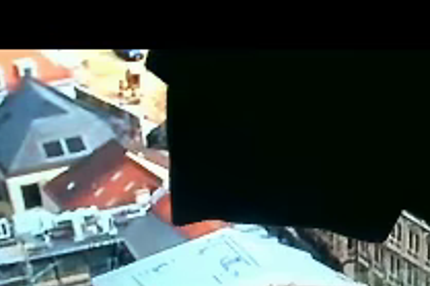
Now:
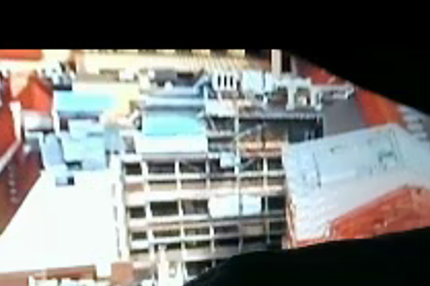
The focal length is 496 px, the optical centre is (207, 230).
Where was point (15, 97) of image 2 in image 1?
out of view
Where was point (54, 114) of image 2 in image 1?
out of view
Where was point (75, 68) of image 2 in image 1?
out of view
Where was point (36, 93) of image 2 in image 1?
out of view
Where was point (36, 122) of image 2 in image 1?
out of view
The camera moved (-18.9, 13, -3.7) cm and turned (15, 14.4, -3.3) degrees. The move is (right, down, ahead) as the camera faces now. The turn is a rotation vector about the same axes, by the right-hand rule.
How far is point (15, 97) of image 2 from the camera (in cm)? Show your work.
In image 1: out of view, so can't triangulate
Depth by eye ≈ 22.2 cm
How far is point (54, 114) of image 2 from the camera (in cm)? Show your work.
In image 1: out of view, so can't triangulate
Depth by eye ≈ 22.6 cm
